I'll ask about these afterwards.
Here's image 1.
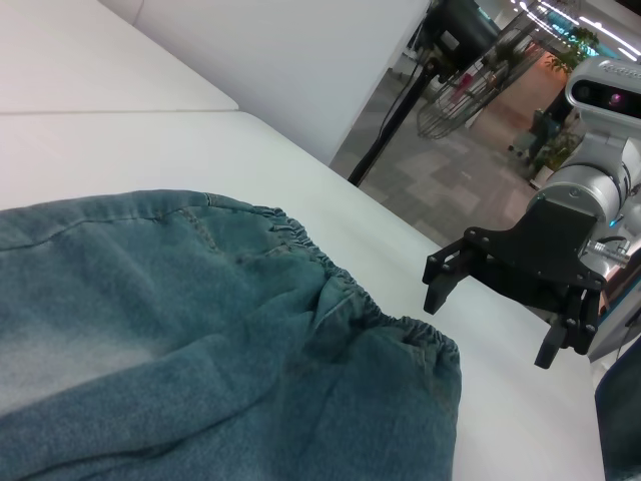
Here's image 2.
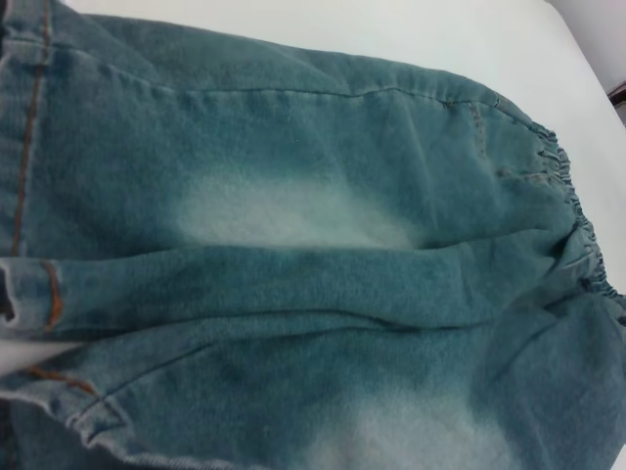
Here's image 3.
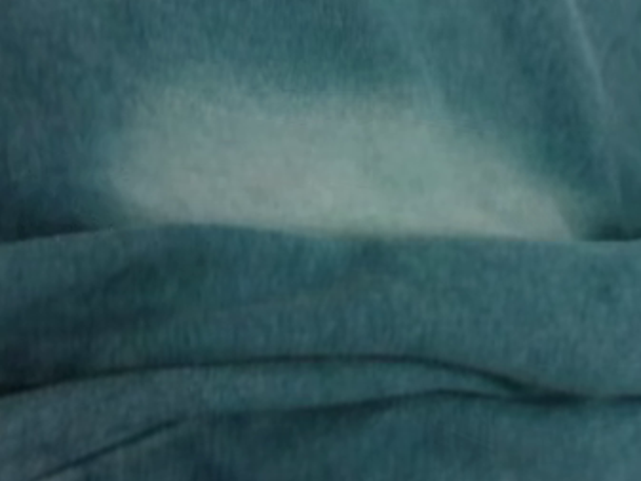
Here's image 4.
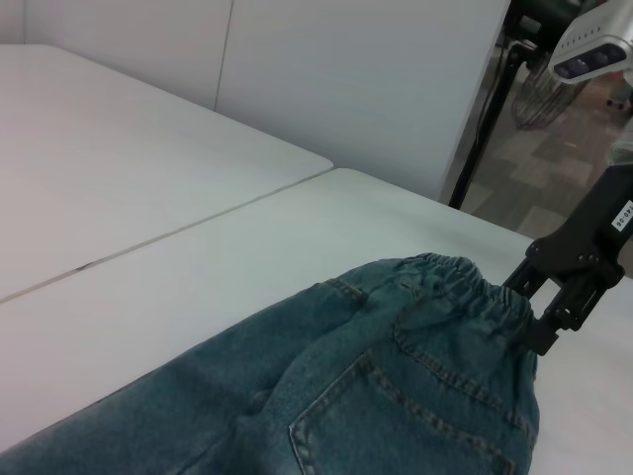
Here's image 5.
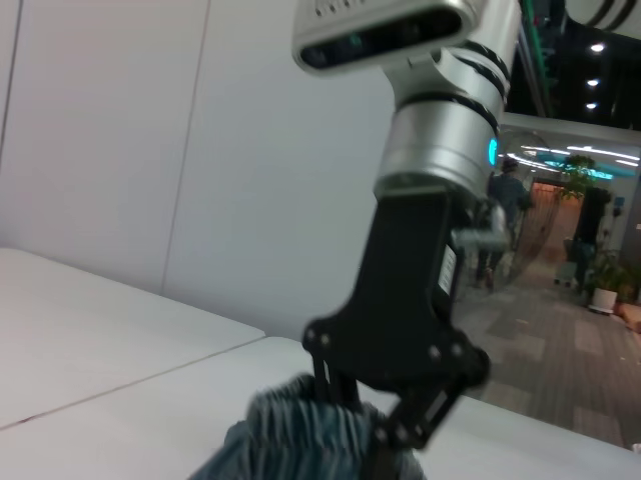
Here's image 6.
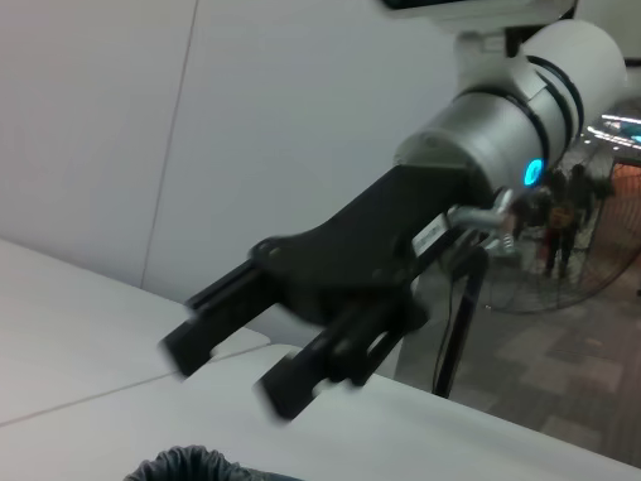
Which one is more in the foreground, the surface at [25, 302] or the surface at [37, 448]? surface at [37, 448]
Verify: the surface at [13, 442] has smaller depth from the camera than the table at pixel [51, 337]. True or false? True.
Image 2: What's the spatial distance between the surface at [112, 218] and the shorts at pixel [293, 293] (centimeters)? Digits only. 8.4
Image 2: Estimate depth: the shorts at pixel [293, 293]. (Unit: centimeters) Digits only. 26.7
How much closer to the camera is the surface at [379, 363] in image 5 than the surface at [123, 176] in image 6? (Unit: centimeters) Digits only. 81.1
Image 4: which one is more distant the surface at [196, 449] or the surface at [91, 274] surface at [91, 274]
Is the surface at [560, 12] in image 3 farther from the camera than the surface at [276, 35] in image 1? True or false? False.
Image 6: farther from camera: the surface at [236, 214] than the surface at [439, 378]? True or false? False.
